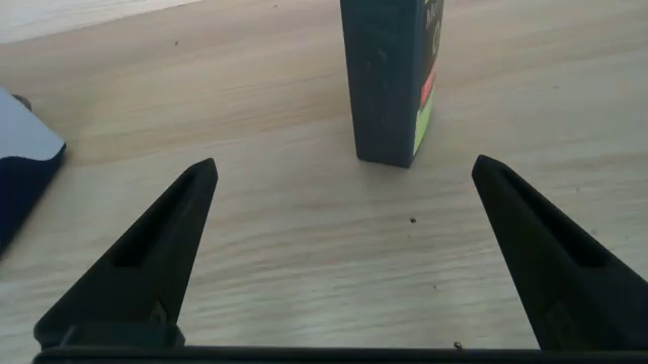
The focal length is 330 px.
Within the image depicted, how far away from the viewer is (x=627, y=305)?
0.211 feet

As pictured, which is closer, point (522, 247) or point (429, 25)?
point (522, 247)

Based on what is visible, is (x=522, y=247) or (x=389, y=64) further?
(x=389, y=64)

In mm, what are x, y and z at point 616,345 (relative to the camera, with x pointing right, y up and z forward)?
(54, -30, 61)

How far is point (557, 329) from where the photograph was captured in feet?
0.250

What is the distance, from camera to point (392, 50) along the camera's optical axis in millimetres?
138

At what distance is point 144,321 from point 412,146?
0.497 ft

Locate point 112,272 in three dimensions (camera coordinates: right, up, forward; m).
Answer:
(-0.046, -0.020, 0.072)

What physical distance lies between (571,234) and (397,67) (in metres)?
0.093

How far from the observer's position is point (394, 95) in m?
0.156

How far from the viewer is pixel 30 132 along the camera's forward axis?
8.83 inches

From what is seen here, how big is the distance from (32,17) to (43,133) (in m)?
0.284

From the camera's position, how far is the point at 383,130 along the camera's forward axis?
177mm

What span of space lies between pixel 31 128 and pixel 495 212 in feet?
0.940

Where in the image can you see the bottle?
(390, 91)

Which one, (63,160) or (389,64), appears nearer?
(389,64)

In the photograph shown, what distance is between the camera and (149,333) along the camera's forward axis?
0.058 meters

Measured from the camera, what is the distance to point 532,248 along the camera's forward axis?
3.34 inches
